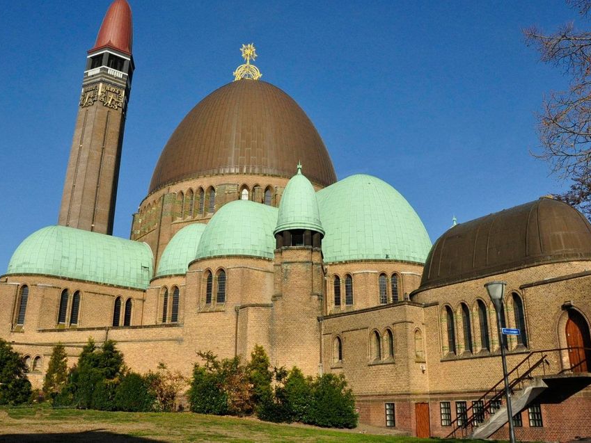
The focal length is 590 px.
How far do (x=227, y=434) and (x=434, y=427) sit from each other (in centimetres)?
1212

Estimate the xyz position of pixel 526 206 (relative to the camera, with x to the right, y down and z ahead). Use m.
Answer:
(10.80, -0.68, 27.81)

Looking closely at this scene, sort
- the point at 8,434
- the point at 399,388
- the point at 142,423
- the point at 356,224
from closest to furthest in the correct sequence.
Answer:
the point at 8,434, the point at 142,423, the point at 399,388, the point at 356,224

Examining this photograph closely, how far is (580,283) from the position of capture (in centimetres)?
2360

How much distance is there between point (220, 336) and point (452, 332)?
13.5m

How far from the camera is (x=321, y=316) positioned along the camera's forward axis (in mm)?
33692

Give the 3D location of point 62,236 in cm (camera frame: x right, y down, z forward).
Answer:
(-1767, 116, 4498)

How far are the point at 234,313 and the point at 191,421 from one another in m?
12.0

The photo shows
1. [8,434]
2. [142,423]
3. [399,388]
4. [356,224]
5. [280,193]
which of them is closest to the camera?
[8,434]

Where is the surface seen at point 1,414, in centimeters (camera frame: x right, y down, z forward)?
(-1129, 743, 2279)

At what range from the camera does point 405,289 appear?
1454 inches

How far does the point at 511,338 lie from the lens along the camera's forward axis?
25903mm

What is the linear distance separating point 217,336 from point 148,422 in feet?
43.0

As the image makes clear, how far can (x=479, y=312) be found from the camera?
27557 millimetres

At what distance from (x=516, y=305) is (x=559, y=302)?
7.35 ft

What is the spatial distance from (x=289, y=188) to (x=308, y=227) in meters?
2.89

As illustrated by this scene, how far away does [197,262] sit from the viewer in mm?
37232

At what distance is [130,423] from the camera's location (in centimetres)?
2133

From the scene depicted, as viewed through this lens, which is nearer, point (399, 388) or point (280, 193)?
point (399, 388)

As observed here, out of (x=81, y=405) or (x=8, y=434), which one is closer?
(x=8, y=434)

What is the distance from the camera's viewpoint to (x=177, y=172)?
164 ft

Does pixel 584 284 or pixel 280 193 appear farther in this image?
pixel 280 193

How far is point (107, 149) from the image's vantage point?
189 feet
